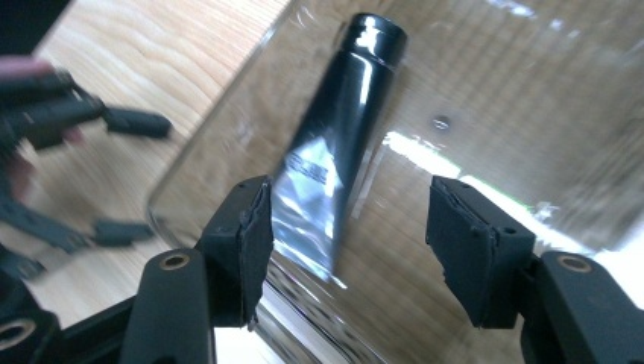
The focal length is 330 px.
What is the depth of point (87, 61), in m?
0.295
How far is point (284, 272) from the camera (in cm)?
20.6
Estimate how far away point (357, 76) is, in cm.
18.5
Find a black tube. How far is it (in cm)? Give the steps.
Pixel: (345, 144)
Endpoints: (296, 132), (363, 152)
Size in the image = √((363 - 296)² + (152 - 132)²) = 70 px
True size ≈ 4.0 cm
Distance from the camera = focal length · true size / size in the image = 330 · 4.0 / 70 = 18.9 cm
